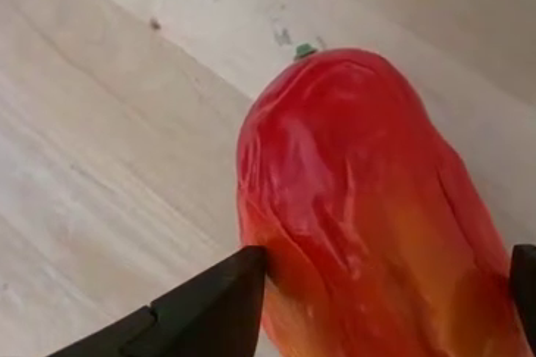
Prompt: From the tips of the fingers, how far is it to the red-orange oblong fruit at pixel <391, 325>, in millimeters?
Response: 15 millimeters.

